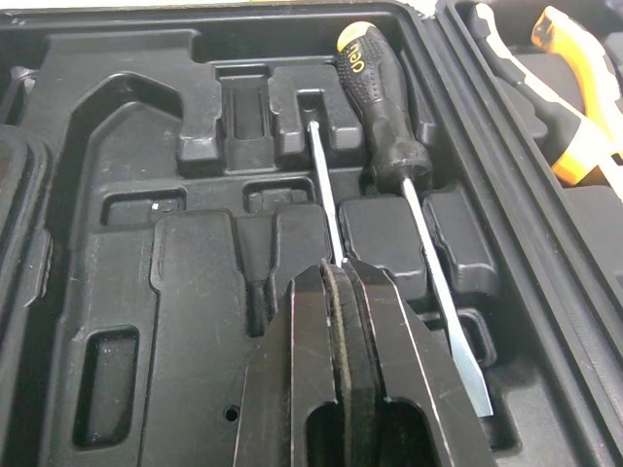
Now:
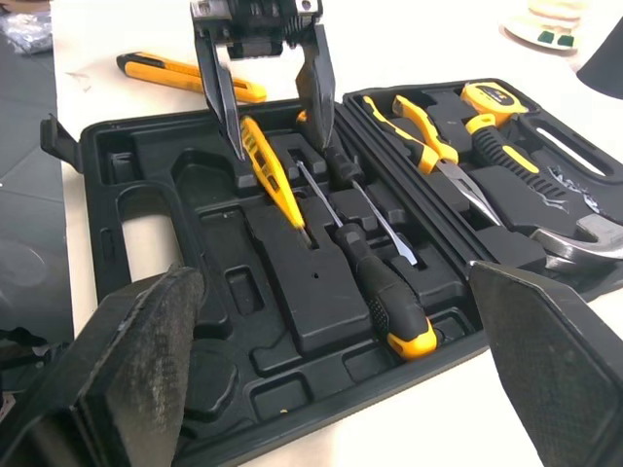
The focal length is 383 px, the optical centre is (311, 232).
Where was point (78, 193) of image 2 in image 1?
out of view
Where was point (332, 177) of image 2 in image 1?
[369, 162]
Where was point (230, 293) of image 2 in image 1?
[79, 383]
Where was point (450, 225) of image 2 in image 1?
[601, 339]
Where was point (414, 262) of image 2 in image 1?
[486, 413]
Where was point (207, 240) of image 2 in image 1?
[90, 258]
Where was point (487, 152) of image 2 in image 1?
out of view
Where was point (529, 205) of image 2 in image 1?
out of view
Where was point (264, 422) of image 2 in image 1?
out of view
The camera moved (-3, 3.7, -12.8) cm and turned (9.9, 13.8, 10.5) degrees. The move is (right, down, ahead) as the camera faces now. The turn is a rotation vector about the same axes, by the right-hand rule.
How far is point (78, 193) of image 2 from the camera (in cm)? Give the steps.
In image 1: out of view, so can't triangulate
Depth ≈ 24.7 cm
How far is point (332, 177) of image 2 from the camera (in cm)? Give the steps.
In image 1: (369, 162)
Lens distortion: small
Corrected for the turn = (369, 162) rotated by (-9.9, -13.8, -10.5) degrees = (269, 228)
Disparity in x = 269 - 332 = -63 px
Pixels from centre = 269 - 311 = -42 px
Depth = (focal length · move right - pixels from centre · move ahead) / disparity = (383 · (-3) - (-42) · (-12.8)) / (-63) = (-1149 - 537.6) / (-63) = -1686.6 / (-63) = 26.8 cm
